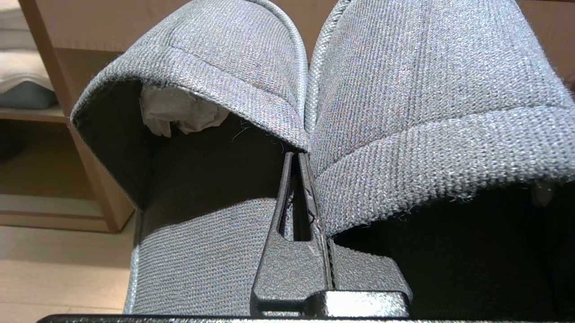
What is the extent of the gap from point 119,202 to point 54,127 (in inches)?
25.00

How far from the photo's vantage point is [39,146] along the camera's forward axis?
46.76 inches

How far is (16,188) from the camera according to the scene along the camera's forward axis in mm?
1013

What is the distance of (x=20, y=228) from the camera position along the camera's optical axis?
0.972m

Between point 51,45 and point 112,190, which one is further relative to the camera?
point 112,190

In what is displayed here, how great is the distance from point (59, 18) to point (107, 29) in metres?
0.096

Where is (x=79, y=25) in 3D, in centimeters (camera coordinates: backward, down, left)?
(-60.8, -29.0, 43.2)

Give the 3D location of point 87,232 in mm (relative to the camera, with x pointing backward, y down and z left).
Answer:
(-969, 225, 659)

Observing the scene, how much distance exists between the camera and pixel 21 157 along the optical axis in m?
1.133

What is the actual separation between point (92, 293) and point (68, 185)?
43.5 cm

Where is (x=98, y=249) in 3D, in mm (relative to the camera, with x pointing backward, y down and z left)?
(-917, 266, 591)

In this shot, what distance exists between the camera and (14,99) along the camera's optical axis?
28.63 inches

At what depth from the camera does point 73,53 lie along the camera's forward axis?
68.0 cm

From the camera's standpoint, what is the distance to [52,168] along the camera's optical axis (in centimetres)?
109.6

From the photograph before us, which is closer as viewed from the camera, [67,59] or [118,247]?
[67,59]

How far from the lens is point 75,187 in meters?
1.023

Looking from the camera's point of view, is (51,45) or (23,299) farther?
(23,299)

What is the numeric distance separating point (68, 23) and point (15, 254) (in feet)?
2.409

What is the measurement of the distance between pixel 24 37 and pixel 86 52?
207mm

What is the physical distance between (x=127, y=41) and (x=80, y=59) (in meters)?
0.183

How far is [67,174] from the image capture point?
3.532 ft
